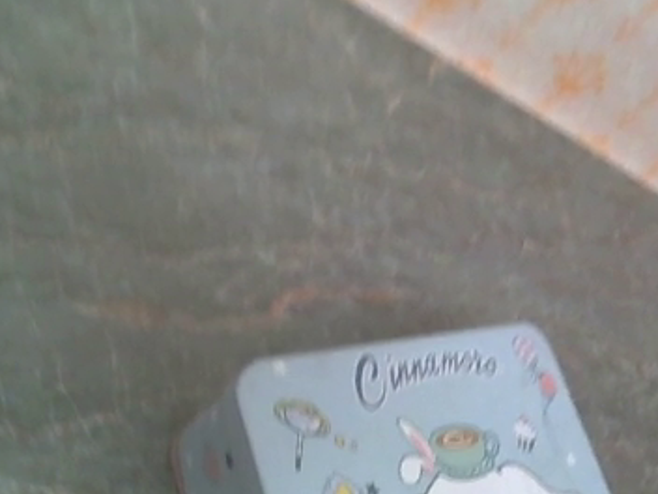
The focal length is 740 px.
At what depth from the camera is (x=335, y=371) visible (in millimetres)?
284

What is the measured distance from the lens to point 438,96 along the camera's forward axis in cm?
55.6

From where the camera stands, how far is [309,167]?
44.5cm

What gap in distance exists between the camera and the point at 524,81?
24.63 inches

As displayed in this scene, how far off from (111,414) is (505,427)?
0.167 m

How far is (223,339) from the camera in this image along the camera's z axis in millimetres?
356

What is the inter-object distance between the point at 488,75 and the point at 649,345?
0.256 meters

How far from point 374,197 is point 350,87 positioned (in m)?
0.088

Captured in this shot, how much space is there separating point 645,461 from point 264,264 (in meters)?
0.295

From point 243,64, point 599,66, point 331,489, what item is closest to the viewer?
point 331,489

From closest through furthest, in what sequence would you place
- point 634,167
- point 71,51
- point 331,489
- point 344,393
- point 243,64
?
point 331,489 → point 344,393 → point 71,51 → point 243,64 → point 634,167

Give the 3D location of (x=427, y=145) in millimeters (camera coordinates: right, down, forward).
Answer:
(69, -71, 518)

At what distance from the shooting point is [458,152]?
20.97 inches

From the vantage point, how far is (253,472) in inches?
9.89

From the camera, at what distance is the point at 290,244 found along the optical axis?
0.407 meters

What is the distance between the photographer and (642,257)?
602mm

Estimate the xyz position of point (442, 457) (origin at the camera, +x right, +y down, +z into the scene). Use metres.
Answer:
(0.045, 0.085, 0.289)

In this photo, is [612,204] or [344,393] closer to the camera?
[344,393]

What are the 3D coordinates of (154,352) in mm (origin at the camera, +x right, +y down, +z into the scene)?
(-76, 47, 335)

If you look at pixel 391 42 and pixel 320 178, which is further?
pixel 391 42

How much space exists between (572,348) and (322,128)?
0.737 feet

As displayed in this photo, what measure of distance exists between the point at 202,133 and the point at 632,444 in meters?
0.341

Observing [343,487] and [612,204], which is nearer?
[343,487]
